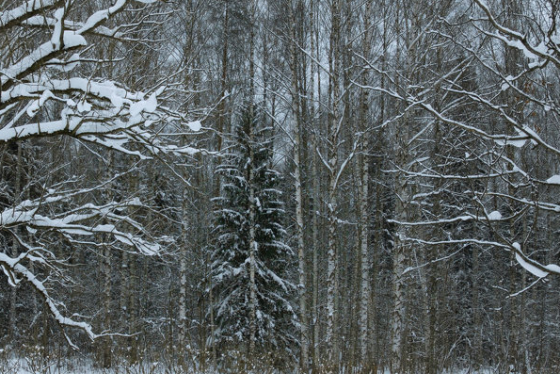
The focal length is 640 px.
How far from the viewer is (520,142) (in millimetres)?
6466

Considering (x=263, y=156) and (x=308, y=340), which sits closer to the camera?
(x=308, y=340)

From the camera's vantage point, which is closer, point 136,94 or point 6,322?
point 136,94

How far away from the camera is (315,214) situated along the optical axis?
1842 cm

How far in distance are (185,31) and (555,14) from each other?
11.9 metres

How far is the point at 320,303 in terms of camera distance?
20.7 metres

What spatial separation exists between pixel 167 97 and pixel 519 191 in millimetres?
10981

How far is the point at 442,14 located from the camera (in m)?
14.1

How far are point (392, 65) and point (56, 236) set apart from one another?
980 cm

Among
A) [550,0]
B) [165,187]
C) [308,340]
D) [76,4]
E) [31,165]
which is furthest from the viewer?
[165,187]

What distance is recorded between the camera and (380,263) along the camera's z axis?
85.3 feet

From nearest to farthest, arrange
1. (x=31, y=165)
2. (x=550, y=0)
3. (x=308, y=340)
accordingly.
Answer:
(x=550, y=0) < (x=308, y=340) < (x=31, y=165)

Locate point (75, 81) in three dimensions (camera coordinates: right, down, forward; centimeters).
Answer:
(-236, -121, 716)

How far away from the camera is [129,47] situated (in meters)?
10.5

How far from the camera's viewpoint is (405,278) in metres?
15.1

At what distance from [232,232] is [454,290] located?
1028 cm

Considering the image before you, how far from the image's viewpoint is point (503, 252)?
24.7m

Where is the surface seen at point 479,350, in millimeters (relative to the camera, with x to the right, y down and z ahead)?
(6905, 5728, 22866)

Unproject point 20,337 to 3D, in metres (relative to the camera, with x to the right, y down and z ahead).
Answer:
(-7.91, 4.59, 18.67)

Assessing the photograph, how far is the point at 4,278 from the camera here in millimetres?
20421

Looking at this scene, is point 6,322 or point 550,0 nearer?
point 550,0

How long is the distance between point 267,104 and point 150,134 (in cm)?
1304

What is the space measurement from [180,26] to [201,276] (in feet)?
26.6
